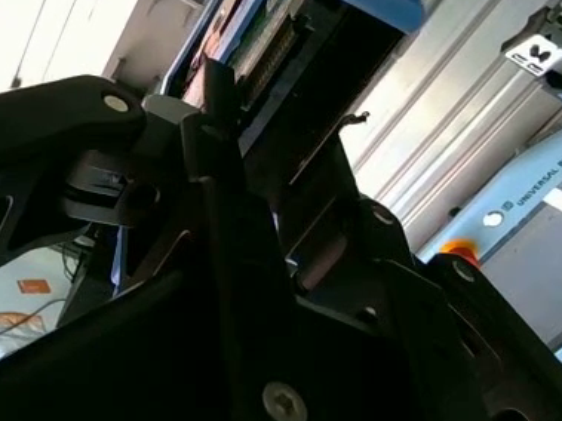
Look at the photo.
**i need the depth for point [51, 2]**
46.7 cm

**Of point [432, 350] and point [510, 283], which has the smaller depth?**
Point [432, 350]

**Distance of point [18, 191] from the lens?**
9.1 cm

**Find the distance between point [429, 349] and the camera.**
9.1 cm

**Say how far point [432, 350] is from point [510, 283].**
57.3 cm

**Find which of point [464, 103] and point [281, 292] lies farther from the camera.**
Point [464, 103]

**Now find how far point [51, 2] is from point [281, 292].**
46.9 cm

